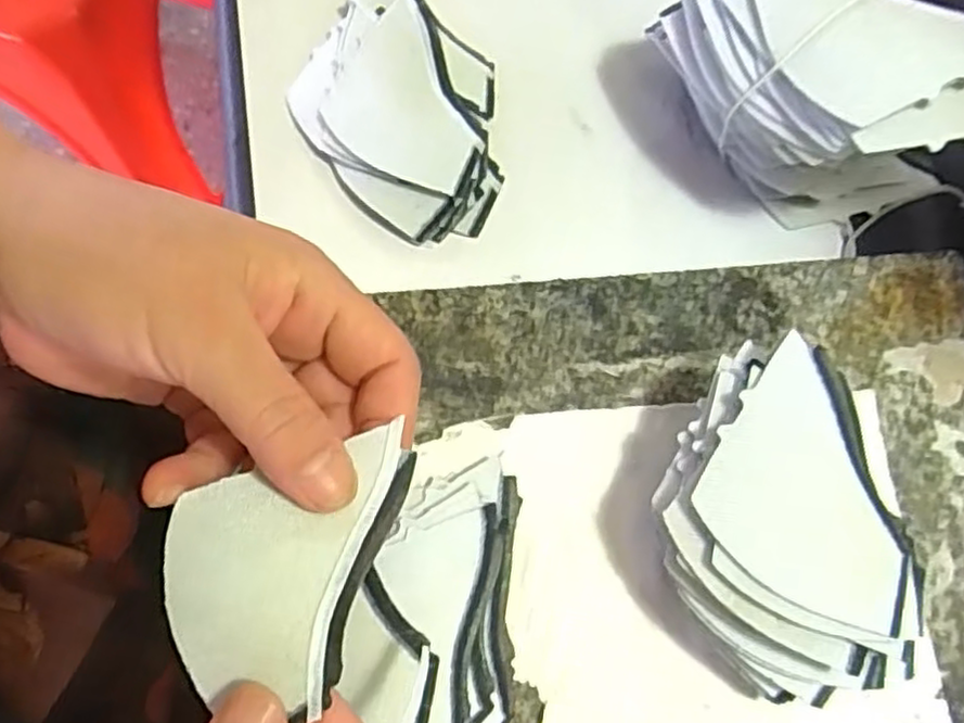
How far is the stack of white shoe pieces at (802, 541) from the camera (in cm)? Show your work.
Edges: (745, 343), (879, 690)
Real span ≈ 12.8 cm
Apparent span = √((879 − 745)² + (690 − 343)²) = 372 px
Focal length ≈ 750 px
Depth = focal length × real span ÷ apparent span = 750 × 12.8 ÷ 372 = 25.8 cm
